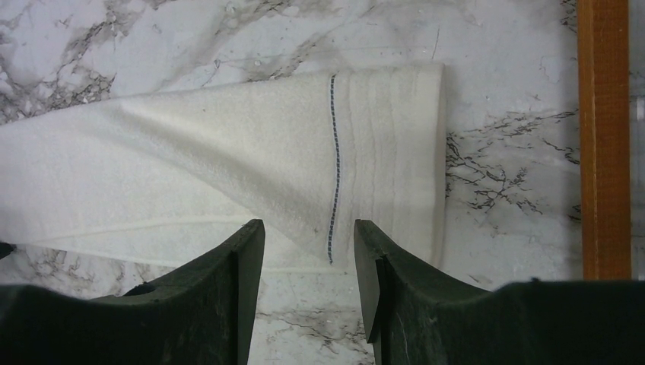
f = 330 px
Query: Report the depth value at point (373, 105). In centimetres, please. A rough figure will do.
Result: 23 centimeters
Query: Tell me: point (203, 144) or point (24, 33), which is nearer the camera?
Result: Point (203, 144)
Query: please estimate depth for point (265, 144)
In centimetres, please. A rough figure will do.
Result: 27 centimeters
Query: What depth would a depth sensor at the camera report for point (176, 258)? In centimetres, please. A rough figure will do.
Result: 32 centimeters
Query: From where this photo was taken, how far away is point (48, 236)? In centimetres, please. A rough figure will do.
Result: 40 centimeters
